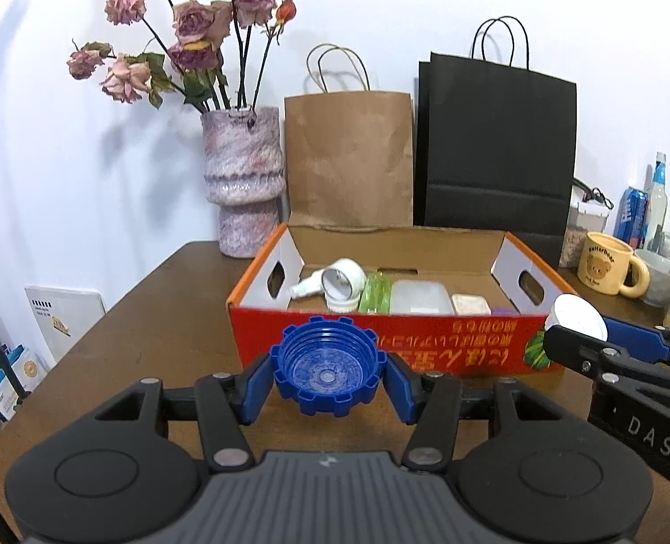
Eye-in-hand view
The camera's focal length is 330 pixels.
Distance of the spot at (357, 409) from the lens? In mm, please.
248
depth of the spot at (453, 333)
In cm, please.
25.2
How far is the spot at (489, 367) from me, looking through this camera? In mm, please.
269
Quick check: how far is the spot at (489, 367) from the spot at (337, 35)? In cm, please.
54.7
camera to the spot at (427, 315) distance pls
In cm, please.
24.6
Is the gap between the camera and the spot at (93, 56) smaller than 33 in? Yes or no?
Yes
